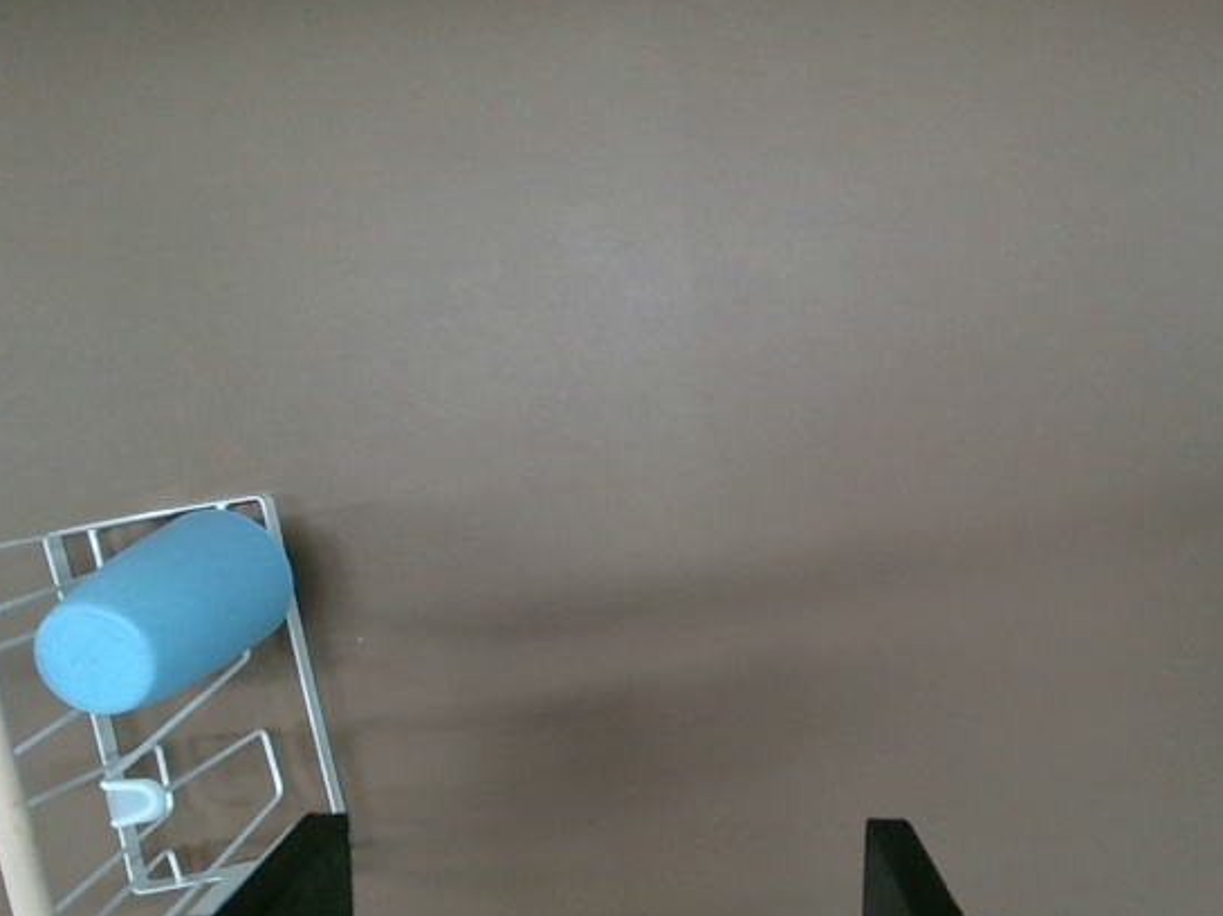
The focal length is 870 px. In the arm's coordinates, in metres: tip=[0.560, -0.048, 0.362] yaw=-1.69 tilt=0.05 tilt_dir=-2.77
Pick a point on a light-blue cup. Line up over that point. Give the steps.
Light-blue cup: at (194, 593)
Going straight down, the gripper lands at: (636, 528)
Gap right in the picture ≈ -0.203 m
Gap up in the picture ≈ -0.007 m
Picture right, in the arm's axes = (cos(yaw), sin(yaw)) = (cos(-1.69), sin(-1.69)) = (-0.119, -0.993)
Picture up, in the arm's axes = (-sin(yaw), cos(yaw)) = (0.993, -0.119)
Move = gap right · picture right + gap up · picture up = -0.203 · (-0.119, -0.993) + (-0.007) · (0.993, -0.119) = (0.017, 0.202) m
New position = tip + move = (0.560, -0.048) + (0.017, 0.202) = (0.577, 0.154) m
Distance to move = √(0.017² + 0.202²) = 0.203 m
Already lined up (within 0.02 m)? 0.203 ≥ 0.02, so no
